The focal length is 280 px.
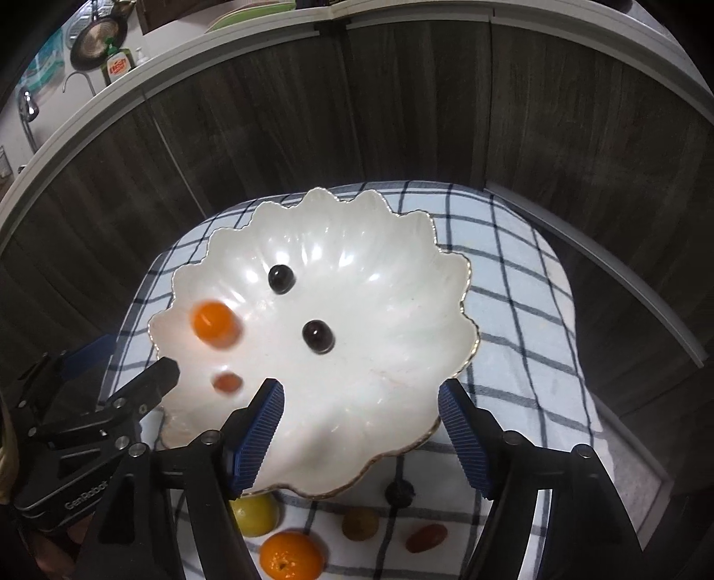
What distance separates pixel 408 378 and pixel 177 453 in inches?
6.62

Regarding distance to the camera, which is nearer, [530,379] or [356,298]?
[530,379]

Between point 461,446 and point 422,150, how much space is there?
0.591 metres

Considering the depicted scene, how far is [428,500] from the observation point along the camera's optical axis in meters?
0.159

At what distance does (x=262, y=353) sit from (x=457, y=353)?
175 mm

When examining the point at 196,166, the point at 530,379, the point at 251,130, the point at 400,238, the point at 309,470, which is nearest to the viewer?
the point at 309,470

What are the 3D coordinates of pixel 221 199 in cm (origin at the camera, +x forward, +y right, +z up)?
(52.3, -31.2, 24.0)

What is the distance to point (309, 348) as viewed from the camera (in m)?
0.243

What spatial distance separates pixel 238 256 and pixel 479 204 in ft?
1.012

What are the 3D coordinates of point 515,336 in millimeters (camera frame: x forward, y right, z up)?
(219, 139, -26)

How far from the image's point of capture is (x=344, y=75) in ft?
1.626

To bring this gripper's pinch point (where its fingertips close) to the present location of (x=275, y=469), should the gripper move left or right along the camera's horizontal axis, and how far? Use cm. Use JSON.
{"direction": "left", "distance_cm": 6.2}

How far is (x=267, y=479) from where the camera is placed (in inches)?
5.59

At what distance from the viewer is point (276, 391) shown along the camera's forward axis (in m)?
0.108

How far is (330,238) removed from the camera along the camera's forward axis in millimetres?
284

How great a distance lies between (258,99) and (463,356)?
0.605 m

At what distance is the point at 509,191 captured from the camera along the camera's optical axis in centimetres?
42.1

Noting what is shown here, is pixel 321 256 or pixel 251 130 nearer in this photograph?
pixel 321 256

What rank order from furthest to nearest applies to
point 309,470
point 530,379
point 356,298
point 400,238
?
point 356,298
point 400,238
point 530,379
point 309,470

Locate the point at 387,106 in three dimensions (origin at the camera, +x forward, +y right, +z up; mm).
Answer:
(494, 59, 446)

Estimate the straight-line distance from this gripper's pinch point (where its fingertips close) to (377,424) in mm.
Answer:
75

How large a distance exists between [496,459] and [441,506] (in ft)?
0.438

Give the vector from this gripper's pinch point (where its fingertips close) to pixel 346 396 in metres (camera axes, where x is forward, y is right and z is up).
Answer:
(0.083, -0.013, -0.036)

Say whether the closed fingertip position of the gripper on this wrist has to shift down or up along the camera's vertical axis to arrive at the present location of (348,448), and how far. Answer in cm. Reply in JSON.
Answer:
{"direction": "down", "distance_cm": 6.2}

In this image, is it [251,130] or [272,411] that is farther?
[251,130]

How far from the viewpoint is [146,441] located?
204 mm

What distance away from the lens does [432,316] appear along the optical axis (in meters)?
0.217
